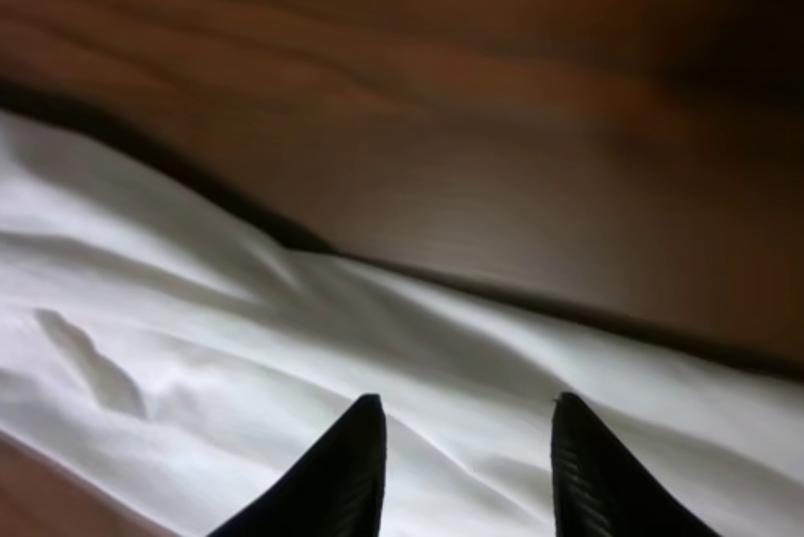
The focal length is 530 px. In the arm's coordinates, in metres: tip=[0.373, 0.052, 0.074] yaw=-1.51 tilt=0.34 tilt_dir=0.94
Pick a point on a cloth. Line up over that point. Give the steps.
Cloth: pixel (172, 344)
Going straight down, the gripper lands at: (536, 296)
Offset right in the picture: about -0.158 m
Offset up in the picture: about -0.037 m
Picture right, in the arm's axes = (cos(yaw), sin(yaw)) = (cos(-1.51), sin(-1.51)) = (0.061, -0.998)
Picture up, in the arm's axes = (-sin(yaw), cos(yaw)) = (0.998, 0.061)
Move = offset right * picture right + offset up * picture up = -0.158 * (0.061, -0.998) + (-0.037) * (0.998, 0.061) = (-0.047, 0.155) m
New position = tip + move = (0.373, 0.052) + (-0.047, 0.155) = (0.326, 0.207) m
Distance to move = sqrt((-0.047)^2 + 0.155^2) = 0.162 m
Lined up already (within 0.02 m)? 0.162 >= 0.02, so no
